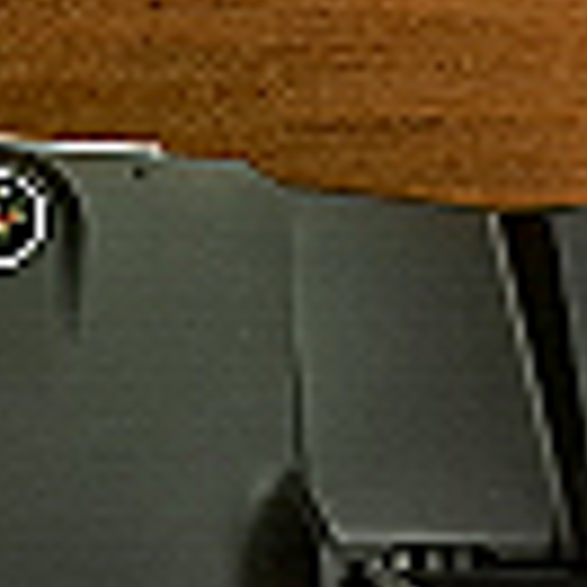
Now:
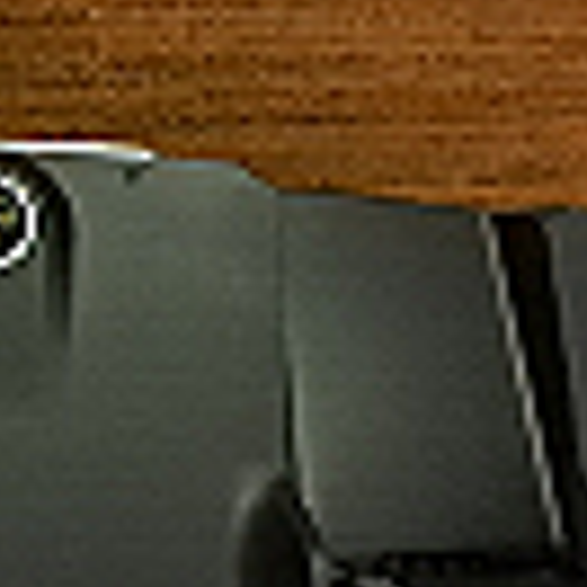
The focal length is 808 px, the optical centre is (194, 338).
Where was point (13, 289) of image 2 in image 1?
moved
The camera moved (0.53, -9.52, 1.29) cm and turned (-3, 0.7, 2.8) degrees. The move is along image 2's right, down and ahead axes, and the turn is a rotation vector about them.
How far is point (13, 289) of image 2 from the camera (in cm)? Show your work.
Match in image 1: it moved, so can't triangulate
Estimated depth ≈ 43.0 cm
